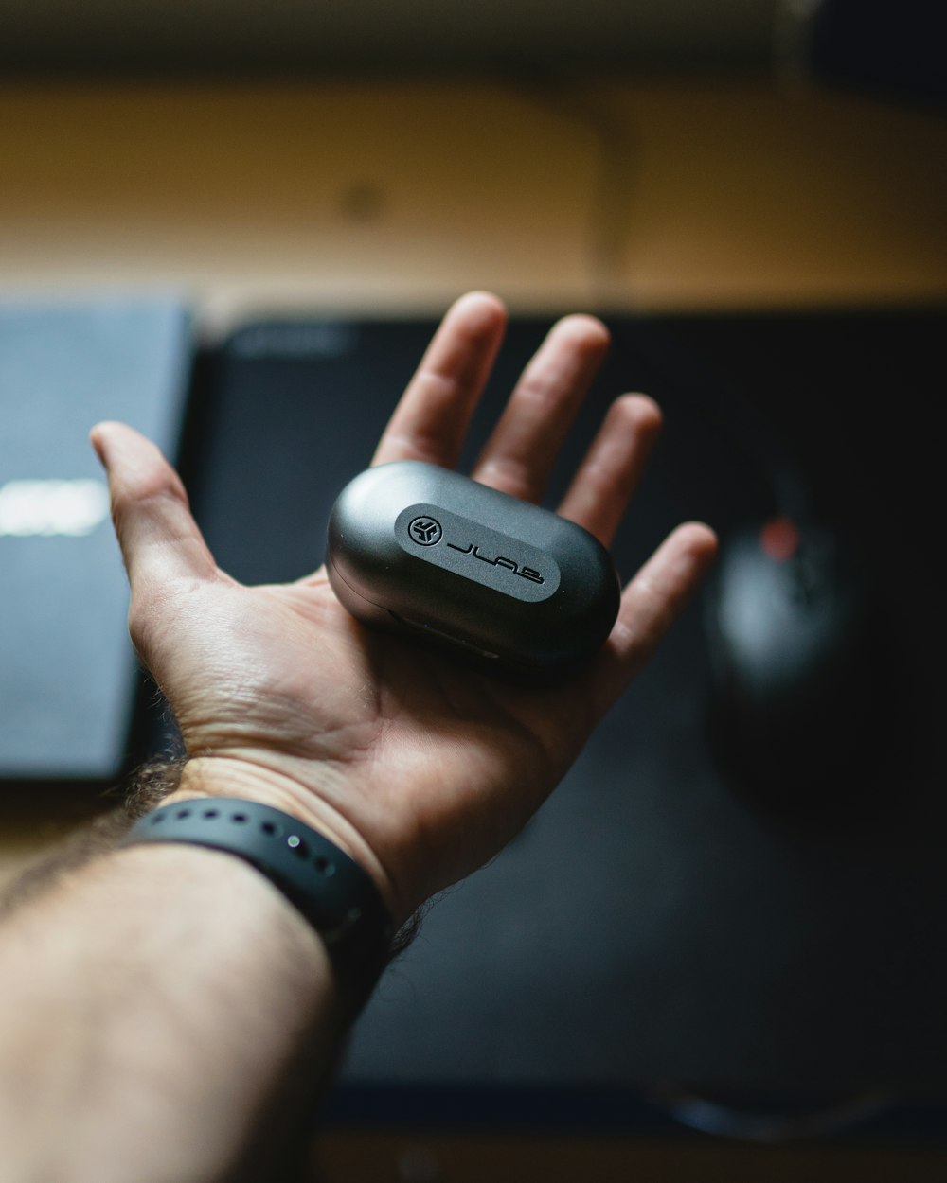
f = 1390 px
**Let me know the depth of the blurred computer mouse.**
47.7 centimetres

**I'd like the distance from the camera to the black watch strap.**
36.9 centimetres

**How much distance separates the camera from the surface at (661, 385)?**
57.6 centimetres

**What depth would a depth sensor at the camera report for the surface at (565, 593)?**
42.1 centimetres

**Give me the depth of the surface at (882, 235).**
62.0 centimetres

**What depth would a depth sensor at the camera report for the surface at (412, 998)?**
46.8 centimetres

